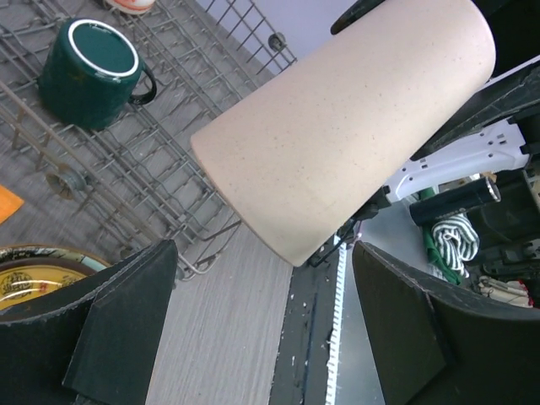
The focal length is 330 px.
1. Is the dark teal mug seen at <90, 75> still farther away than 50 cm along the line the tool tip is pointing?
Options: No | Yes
No
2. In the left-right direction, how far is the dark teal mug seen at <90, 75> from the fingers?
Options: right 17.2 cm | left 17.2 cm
left 17.2 cm
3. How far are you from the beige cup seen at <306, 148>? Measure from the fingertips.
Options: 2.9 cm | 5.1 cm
5.1 cm
